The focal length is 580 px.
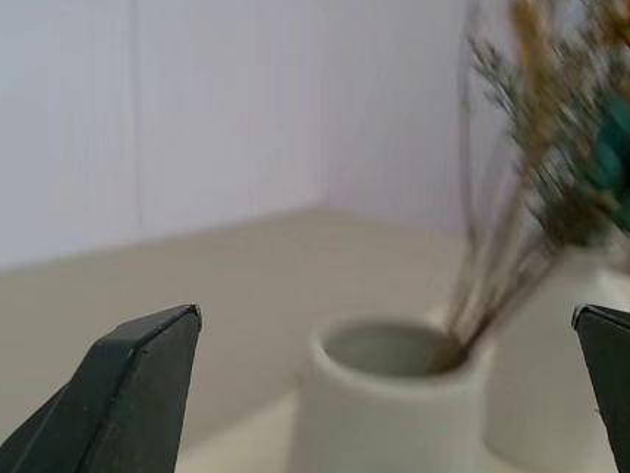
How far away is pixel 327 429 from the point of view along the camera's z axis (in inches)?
6.68

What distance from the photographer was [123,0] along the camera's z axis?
2.250 ft

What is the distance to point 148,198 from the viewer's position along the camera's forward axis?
30.15 inches

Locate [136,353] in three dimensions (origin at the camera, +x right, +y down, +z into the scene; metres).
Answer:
(-0.023, 0.016, 0.076)

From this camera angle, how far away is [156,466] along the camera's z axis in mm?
78

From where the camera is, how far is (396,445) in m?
0.163

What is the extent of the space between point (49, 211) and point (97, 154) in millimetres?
88

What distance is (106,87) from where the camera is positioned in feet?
2.263

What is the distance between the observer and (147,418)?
76 millimetres

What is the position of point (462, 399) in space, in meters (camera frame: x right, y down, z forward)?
(0.045, 0.050, 0.172)

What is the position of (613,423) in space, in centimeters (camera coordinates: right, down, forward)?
(4.8, 3.0, 8.9)

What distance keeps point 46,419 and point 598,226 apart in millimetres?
302

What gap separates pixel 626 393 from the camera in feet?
0.279

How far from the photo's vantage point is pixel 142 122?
73.7 centimetres
